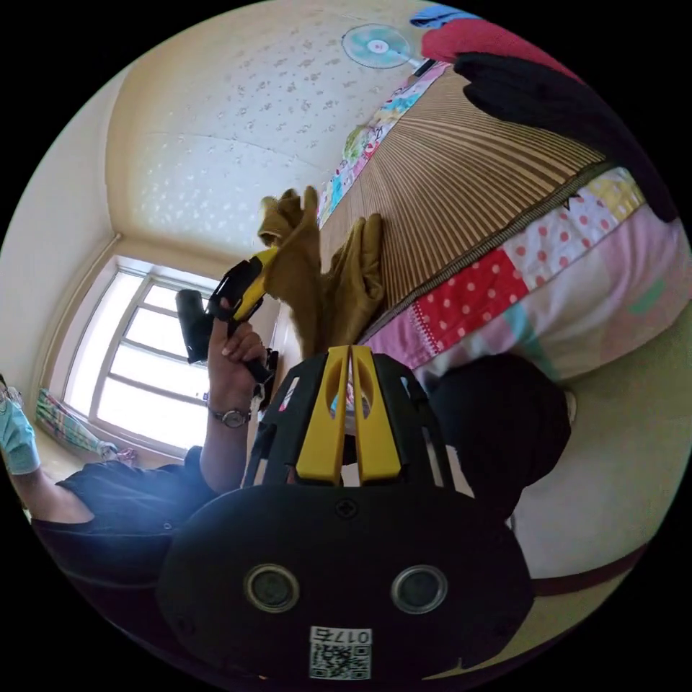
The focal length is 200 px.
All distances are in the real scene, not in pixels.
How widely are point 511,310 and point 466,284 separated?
0.051 metres

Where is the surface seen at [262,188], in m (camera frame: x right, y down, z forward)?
(-0.696, -1.414, 1.302)

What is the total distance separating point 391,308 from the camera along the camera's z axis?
0.252 m

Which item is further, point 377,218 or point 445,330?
point 377,218

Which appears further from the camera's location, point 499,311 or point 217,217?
point 217,217

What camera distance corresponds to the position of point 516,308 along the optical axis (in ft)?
0.453

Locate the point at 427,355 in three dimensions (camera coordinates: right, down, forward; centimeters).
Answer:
(9.7, 0.3, 22.1)

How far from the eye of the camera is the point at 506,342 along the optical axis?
0.522ft

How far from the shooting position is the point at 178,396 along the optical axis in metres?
1.498

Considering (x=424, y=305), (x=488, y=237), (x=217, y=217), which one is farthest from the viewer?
(x=217, y=217)

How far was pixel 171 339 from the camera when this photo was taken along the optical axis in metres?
1.633

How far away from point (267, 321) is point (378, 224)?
1911mm

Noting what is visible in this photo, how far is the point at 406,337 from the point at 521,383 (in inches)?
5.43

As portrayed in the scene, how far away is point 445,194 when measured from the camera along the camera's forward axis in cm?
21.5

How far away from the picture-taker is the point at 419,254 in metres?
0.244

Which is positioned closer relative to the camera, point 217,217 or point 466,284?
point 466,284

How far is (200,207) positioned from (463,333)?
93.62 inches

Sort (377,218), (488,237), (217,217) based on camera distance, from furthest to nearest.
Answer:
(217,217)
(377,218)
(488,237)

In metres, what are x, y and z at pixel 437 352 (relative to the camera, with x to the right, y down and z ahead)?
(0.105, -0.001, 0.209)

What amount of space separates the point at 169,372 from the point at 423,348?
2.238 meters

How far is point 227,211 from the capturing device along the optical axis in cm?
145.5

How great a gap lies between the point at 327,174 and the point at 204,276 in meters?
1.631

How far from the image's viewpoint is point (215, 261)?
6.272 ft
